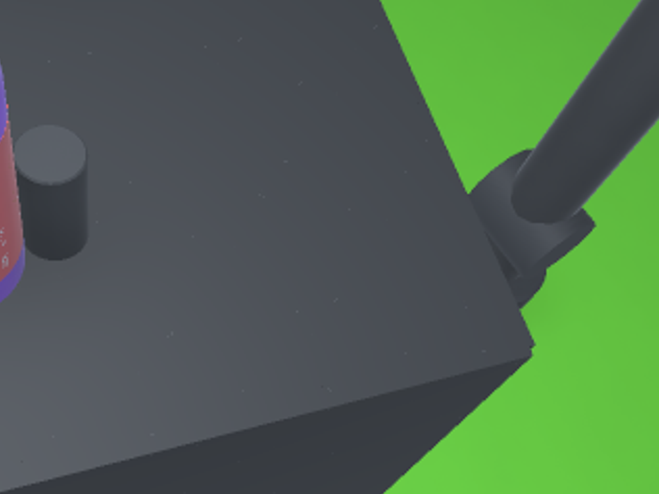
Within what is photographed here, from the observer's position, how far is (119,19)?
1.373 ft

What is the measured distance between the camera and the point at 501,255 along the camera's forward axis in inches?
29.05

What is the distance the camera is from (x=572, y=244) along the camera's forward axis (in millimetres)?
727

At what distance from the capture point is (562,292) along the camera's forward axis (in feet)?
2.69

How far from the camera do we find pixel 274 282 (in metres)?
0.37

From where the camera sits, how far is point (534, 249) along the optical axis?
69.1 centimetres

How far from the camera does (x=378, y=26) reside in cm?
45.6

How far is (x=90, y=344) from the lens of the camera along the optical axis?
337 mm
